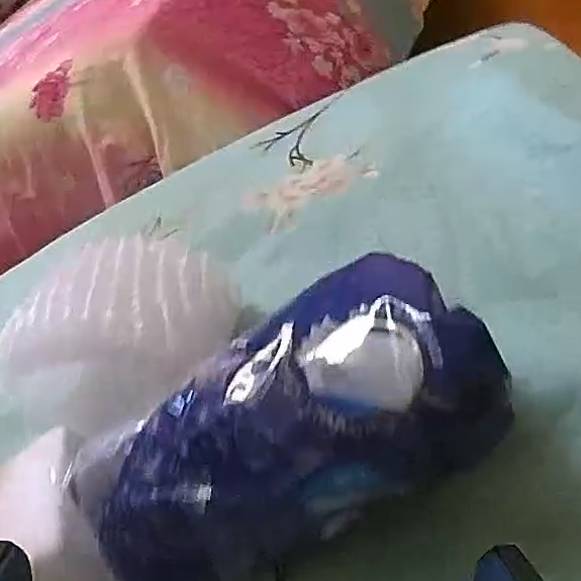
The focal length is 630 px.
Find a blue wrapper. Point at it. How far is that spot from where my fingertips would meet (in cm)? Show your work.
Where the fingertips would meet: pixel (253, 555), depth ≈ 12.9 cm
Blue wrapper: pixel (372, 389), depth ≈ 9.9 cm
Ahead = object depth − fingertip depth = 9.9 − 12.9 = -3.0 cm
Right of the fingertips ≈ 1.9 cm
Down from the fingertips ≈ -3.5 cm
Distance = √(ahead² + right² + down²) = √((-3.0)² + 1.9² + (-3.5)²) = 5.0 cm
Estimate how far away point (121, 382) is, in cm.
15.3
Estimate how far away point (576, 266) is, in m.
0.132
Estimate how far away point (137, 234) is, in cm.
24.5
